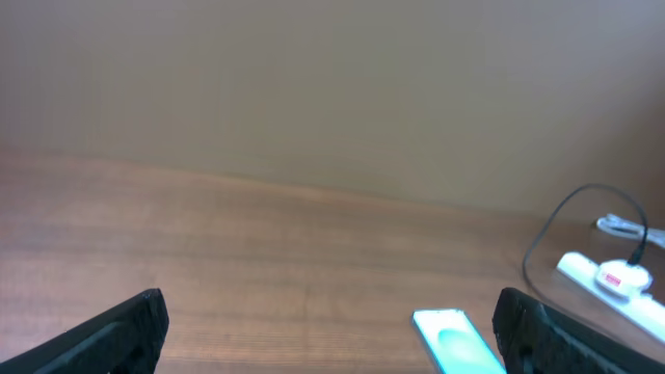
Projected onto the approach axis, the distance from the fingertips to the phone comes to 16.4 centimetres.
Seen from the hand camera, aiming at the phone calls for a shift down.
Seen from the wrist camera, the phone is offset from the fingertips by 13.2 centimetres to the right.
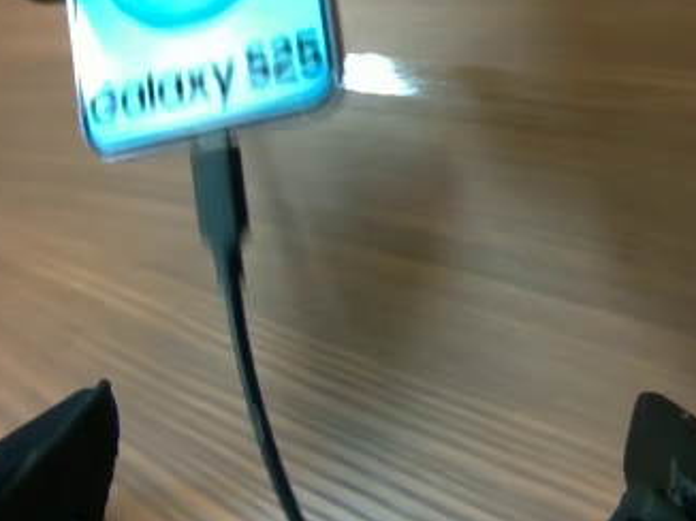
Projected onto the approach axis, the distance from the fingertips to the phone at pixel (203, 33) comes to 8.9 centimetres.
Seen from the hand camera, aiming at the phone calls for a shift up.
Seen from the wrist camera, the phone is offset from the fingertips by 4.0 centimetres to the left.
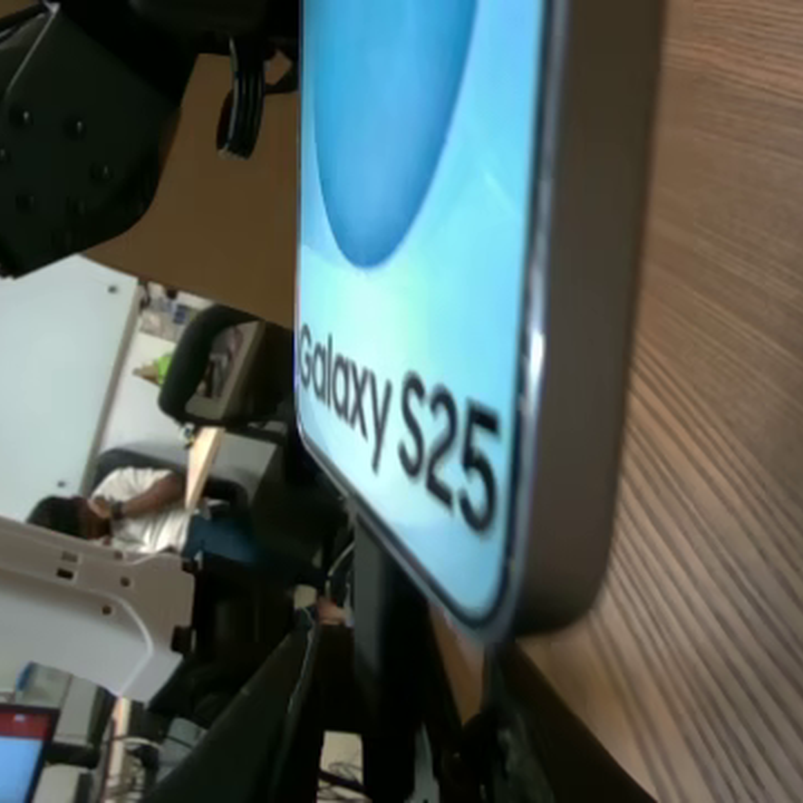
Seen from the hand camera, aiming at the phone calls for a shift up.
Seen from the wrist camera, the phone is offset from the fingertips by 0.5 centimetres to the right.
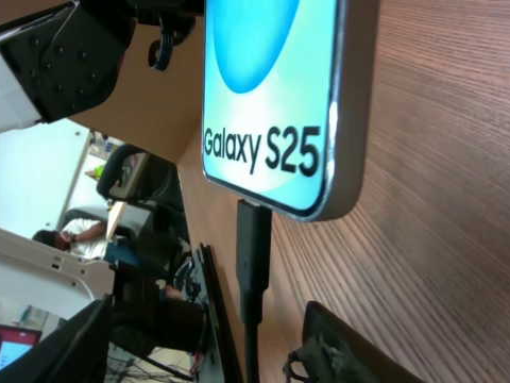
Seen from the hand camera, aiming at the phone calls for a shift up.
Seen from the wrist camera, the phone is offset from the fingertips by 1.5 centimetres to the right.
